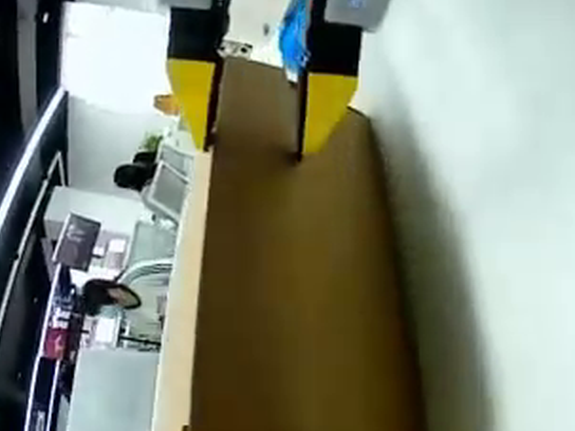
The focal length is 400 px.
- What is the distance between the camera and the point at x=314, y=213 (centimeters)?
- approximately 17.7 cm
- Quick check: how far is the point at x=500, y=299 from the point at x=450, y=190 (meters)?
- approximately 0.063 m
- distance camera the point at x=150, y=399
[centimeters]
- approximately 100.1 cm
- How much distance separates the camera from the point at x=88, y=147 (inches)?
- approximately 213.0 in
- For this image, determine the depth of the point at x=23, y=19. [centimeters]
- approximately 318.8 cm
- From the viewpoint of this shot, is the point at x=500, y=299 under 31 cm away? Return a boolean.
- true
